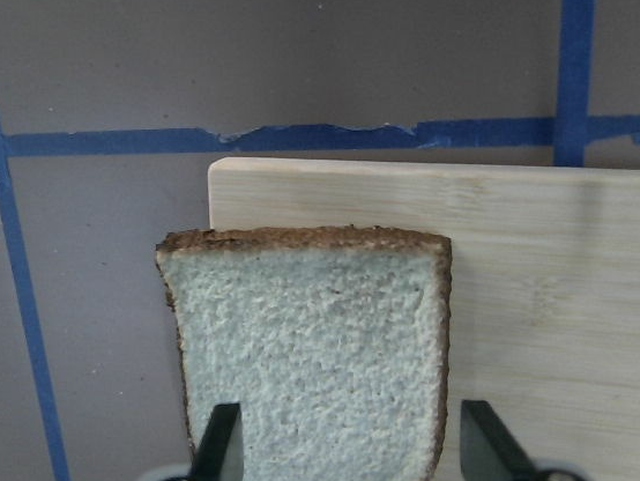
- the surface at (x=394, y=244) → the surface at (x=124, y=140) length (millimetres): 126
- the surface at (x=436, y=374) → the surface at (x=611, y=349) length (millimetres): 65
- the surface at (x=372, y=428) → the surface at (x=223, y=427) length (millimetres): 75
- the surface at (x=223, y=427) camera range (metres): 0.138
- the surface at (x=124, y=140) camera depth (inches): 8.9
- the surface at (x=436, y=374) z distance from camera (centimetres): 18.4
